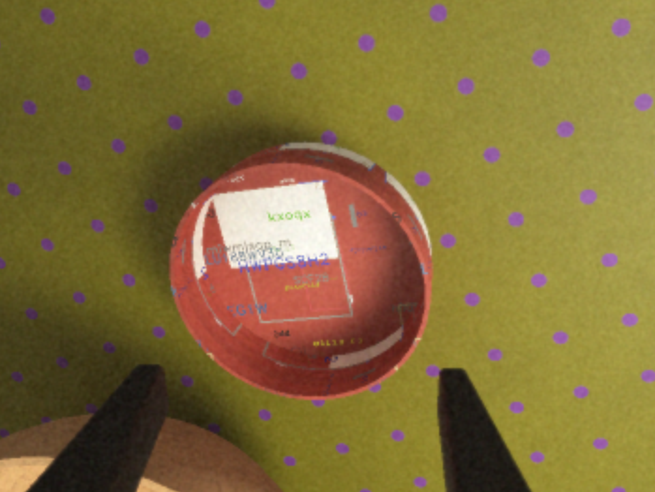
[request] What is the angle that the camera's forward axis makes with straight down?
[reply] approx. 28 deg
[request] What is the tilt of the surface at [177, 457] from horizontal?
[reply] approx. 75 deg
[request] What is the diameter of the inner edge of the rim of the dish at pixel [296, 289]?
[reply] approx. 3 inches
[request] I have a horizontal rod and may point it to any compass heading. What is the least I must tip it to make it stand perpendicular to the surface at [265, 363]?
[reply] approx. 2 deg
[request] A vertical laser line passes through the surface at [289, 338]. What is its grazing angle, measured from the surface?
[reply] approx. 88 deg
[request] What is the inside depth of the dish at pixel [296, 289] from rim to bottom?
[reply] approx. 1 inch
